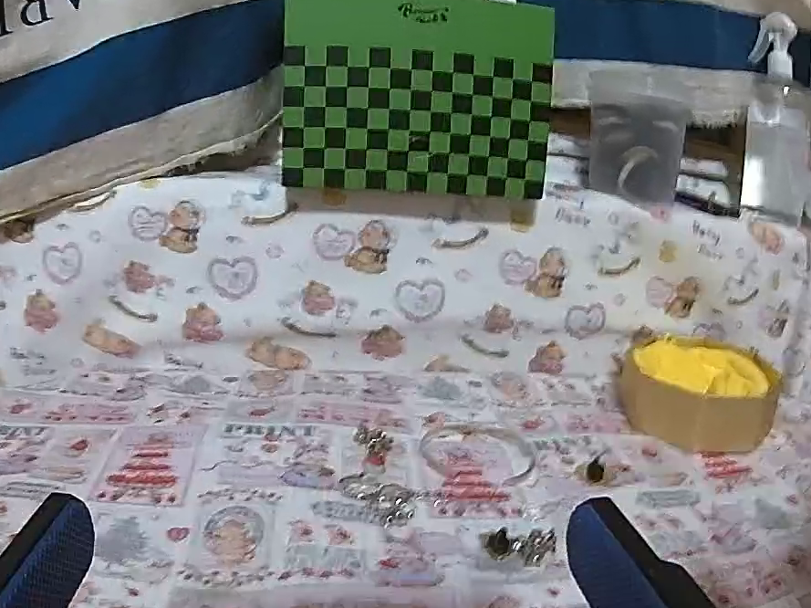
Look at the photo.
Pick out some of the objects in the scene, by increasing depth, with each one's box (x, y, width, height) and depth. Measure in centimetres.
- silver earring: [483, 527, 73, 40], 23.7 cm
- silver earring: [354, 425, 39, 42], 32.2 cm
- yellow cloth: [632, 337, 139, 60], 36.6 cm
- clear plastic cup: [588, 72, 104, 132], 37.2 cm

